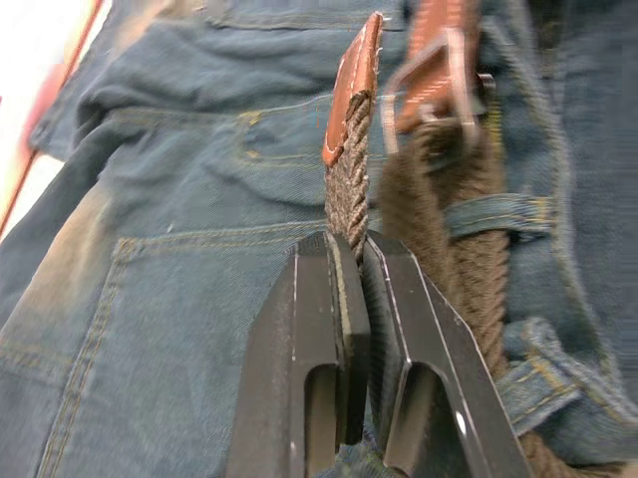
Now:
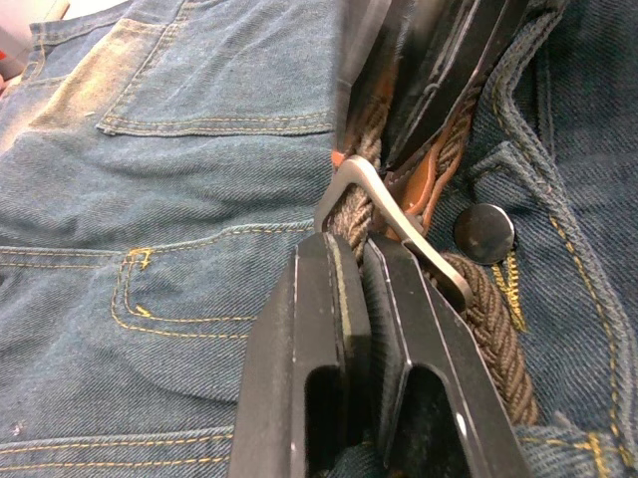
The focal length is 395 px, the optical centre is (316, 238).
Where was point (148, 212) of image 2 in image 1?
[253, 87]
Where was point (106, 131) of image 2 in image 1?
[214, 24]
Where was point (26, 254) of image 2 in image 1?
[160, 116]
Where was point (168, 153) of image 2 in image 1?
[267, 41]
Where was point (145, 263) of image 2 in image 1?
[252, 122]
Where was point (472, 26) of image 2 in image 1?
out of view
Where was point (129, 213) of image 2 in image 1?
[238, 86]
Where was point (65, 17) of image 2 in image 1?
out of view
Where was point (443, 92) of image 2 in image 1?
moved
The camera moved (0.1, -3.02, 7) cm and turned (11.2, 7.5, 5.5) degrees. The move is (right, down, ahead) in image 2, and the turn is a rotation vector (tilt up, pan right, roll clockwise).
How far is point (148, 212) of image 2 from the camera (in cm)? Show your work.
Match in image 1: (253, 87)
Lens distortion: small
Without the rotation = (253, 87) rotated by (-11.2, -7.5, -5.5) degrees = (193, 176)
Parallax in x = 193 − 148 = 45 px
Pixels from centre = 193 − 316 = -123 px
Depth = (focal length × move right − pixels from centre × move ahead) ÷ parallax = (395 × 0.1 − (-123) × 7) ÷ 45 = (39.5 − (-861)) ÷ 45 = 900.5 ÷ 45 = 20.0 cm
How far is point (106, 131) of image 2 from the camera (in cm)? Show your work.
Match in image 1: (214, 24)
Lens distortion: small
Without the rotation = (214, 24) rotated by (-11.2, -7.5, -5.5) degrees = (151, 121)
Parallax in x = 151 − 106 = 45 px
Pixels from centre = 151 − 316 = -165 px
Depth = (focal length × move right − pixels from centre × move ahead) ÷ parallax = (395 × 0.1 − (-165) × 7) ÷ 45 = (39.5 − (-1155)) ÷ 45 = 1194.5 ÷ 45 = 26.5 cm
